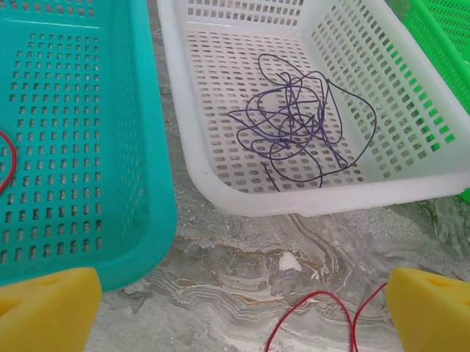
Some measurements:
If the gripper is at the image centre, which way, left or right, must it move in the image to get away from the white basket seen at (416,159)?
left

If arms enter from the left and right edges of the photo and the nearer arm always does the grasp, should the left arm take the teal basket seen at (89,199)?
yes

Nudging the teal basket seen at (89,199) so it sits further from the image's vertical centre line means moving it which way, left or right?
left

